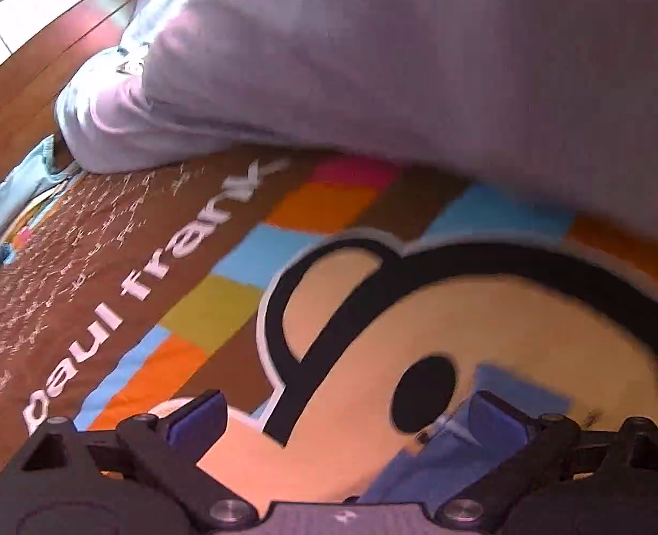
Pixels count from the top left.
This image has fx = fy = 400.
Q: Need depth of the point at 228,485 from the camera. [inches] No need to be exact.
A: 8
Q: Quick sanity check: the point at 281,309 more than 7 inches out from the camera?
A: Yes
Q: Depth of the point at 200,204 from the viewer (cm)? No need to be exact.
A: 43
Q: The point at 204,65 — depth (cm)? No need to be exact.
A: 36
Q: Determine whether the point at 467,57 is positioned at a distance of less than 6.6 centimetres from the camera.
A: No
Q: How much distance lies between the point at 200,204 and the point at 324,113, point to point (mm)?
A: 207
